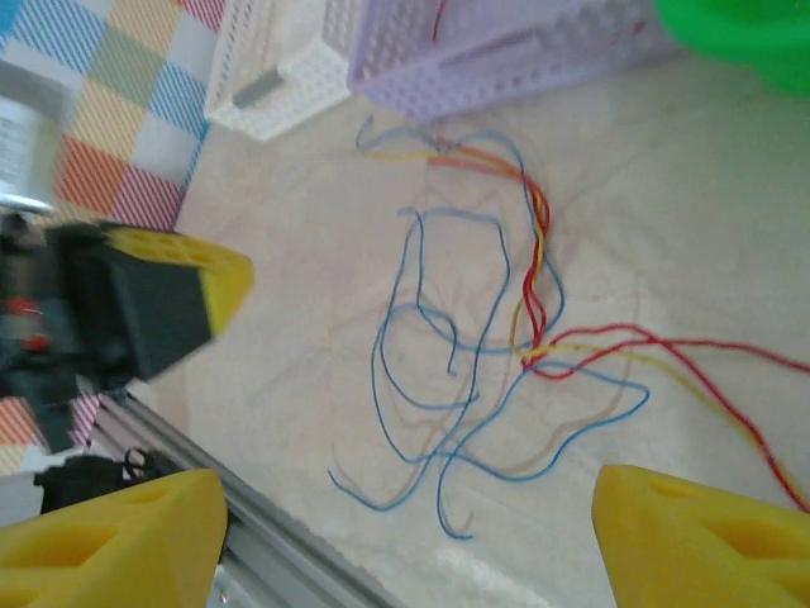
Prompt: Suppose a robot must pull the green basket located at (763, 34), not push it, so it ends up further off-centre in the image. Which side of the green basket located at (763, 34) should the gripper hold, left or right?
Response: right

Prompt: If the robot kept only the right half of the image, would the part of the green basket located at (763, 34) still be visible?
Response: yes

